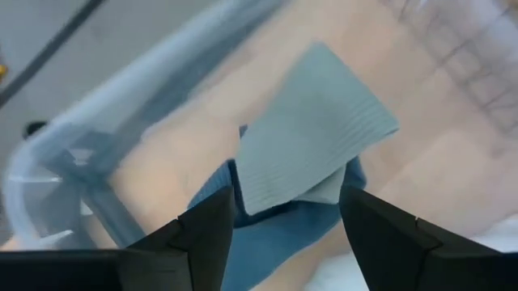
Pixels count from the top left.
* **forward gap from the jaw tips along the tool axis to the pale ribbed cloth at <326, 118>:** 7.4 cm.
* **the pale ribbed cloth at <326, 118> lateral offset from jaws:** 3.3 cm right.
